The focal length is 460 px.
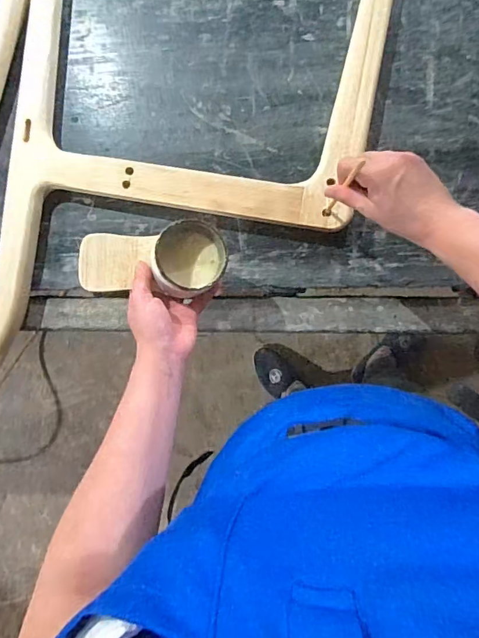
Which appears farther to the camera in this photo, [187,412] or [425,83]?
[187,412]

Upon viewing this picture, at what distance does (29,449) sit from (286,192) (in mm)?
1210

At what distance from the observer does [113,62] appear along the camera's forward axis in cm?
62.5

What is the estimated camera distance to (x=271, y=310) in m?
0.625

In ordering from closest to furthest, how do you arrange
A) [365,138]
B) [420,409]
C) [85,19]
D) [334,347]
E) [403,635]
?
[403,635]
[420,409]
[365,138]
[85,19]
[334,347]

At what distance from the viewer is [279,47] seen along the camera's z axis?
591mm

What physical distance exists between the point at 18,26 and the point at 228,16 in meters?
0.306

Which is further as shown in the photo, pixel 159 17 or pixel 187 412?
pixel 187 412

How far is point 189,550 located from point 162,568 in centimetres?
1.5

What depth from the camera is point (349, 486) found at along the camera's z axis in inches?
12.03

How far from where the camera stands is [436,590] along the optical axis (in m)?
0.218

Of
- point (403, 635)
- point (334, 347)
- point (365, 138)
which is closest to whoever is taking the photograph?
point (403, 635)

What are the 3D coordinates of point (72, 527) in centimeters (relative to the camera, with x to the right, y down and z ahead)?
(-13.6, 16.4, 39.6)

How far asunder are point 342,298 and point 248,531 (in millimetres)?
411

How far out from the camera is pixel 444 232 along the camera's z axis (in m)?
0.399

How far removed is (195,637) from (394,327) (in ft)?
1.575

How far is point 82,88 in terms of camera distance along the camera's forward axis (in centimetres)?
63.0

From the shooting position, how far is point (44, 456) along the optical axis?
1.411 m

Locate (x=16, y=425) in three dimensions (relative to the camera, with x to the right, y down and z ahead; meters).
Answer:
(-0.660, 0.301, 1.397)

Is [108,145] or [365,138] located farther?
[108,145]

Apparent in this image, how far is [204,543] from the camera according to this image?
246 millimetres

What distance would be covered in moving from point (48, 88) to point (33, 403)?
1042 mm

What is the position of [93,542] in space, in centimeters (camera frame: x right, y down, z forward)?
(-11.7, 17.3, 39.1)
